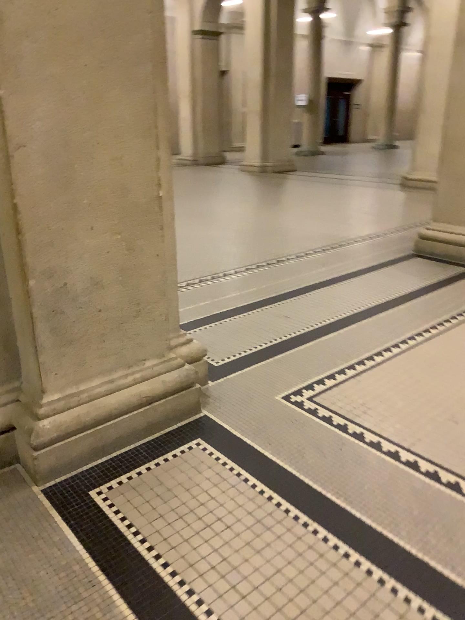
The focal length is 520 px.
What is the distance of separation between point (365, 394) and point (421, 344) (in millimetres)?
725

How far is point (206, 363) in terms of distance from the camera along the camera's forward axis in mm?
2623

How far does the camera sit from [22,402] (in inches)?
74.7

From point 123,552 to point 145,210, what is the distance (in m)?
1.13

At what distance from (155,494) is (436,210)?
412cm

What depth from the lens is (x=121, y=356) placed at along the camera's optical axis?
1.99 meters

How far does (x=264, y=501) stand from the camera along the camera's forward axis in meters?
1.72

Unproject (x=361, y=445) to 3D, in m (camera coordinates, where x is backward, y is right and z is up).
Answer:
(-2.02, 0.51, -0.56)

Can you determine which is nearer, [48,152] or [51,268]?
[48,152]

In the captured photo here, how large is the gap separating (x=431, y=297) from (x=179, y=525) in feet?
8.83

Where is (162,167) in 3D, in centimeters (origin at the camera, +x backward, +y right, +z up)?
(-192, -26, 51)

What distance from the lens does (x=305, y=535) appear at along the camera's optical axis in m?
1.58

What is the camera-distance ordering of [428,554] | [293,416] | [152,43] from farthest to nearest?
[293,416] → [152,43] → [428,554]

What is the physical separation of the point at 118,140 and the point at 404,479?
1.54 m

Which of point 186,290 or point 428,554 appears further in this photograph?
point 186,290

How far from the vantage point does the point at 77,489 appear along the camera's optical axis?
176cm

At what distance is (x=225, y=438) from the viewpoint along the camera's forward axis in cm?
206

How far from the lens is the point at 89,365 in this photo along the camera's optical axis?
6.24 ft

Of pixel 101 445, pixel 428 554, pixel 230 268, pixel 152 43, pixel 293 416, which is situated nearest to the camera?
pixel 428 554

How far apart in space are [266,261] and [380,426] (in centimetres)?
251

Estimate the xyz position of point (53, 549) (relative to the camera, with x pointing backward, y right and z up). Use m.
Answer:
(-1.52, -0.53, -0.73)

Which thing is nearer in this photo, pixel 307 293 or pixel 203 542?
pixel 203 542

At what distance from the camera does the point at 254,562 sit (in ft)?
4.86
